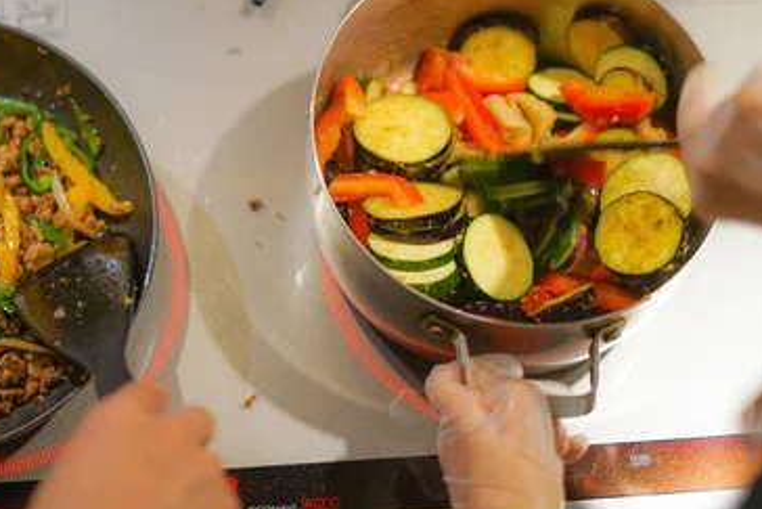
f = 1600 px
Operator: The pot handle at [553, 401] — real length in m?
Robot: About 0.098 metres.
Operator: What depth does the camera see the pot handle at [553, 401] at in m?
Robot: Roughly 0.857 metres from the viewpoint.
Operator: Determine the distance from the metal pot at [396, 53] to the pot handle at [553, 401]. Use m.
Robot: Approximately 0.224 metres.
